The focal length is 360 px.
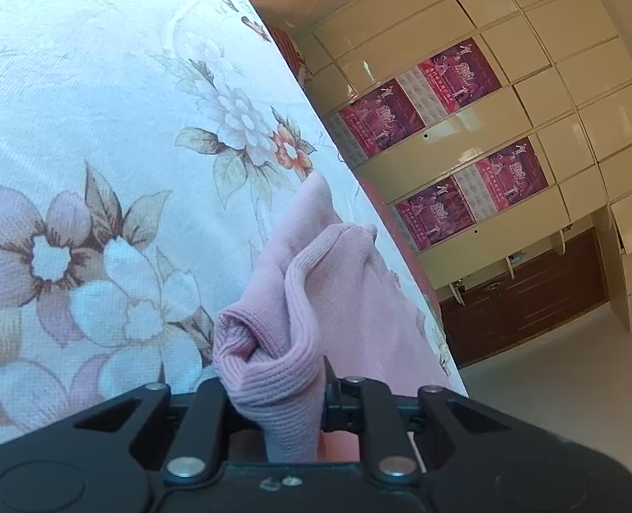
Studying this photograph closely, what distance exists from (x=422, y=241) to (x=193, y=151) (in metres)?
2.468

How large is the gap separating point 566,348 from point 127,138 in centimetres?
366.5

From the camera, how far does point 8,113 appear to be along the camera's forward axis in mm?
80

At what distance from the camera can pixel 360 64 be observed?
82.50 inches

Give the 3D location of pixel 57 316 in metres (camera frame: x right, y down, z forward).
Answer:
(-0.071, 0.016, 0.079)

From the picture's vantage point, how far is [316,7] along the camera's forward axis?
177.2cm

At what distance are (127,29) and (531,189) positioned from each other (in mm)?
2574

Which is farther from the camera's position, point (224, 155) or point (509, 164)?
point (509, 164)

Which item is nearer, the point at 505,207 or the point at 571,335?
the point at 505,207

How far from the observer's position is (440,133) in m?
2.171

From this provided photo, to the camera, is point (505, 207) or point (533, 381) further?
point (533, 381)

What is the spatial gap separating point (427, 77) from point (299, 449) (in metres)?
2.408

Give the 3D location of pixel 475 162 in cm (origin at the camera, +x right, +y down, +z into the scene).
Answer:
(106.9, -64.0, 218.8)

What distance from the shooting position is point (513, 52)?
180.6 centimetres

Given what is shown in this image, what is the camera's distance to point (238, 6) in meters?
0.330

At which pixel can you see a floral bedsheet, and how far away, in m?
(62,156), 0.098 m

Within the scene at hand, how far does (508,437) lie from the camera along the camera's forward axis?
6.3 centimetres

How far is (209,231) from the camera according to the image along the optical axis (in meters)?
0.155
